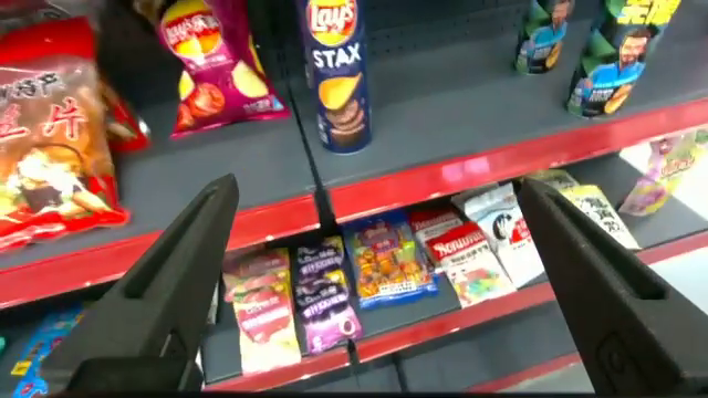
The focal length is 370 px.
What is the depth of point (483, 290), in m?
0.750
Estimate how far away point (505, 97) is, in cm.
51.9
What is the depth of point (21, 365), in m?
0.752
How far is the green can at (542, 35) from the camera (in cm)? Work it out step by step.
Physical span ≈ 5.9 cm
Opposite edges: (521, 30), (562, 40)
Apparent span = √((562 − 521)² + (40 − 30)²) = 42 px
Distance = focal length × physical span / apparent span = 370 × 5.9 / 42 = 52.0 cm
